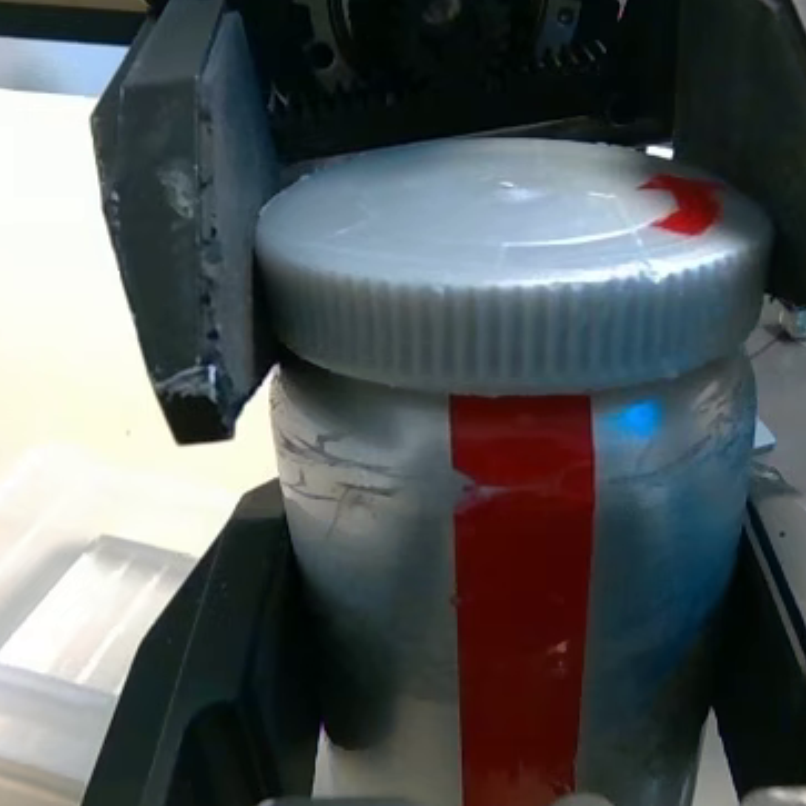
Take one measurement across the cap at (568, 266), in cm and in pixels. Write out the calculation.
Physical span: about 5.1 cm
Edges: (260, 266), (764, 266)
Apparent span = 764 - 260 = 504 px
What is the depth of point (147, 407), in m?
0.39
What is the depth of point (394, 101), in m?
0.14
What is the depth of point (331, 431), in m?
0.09
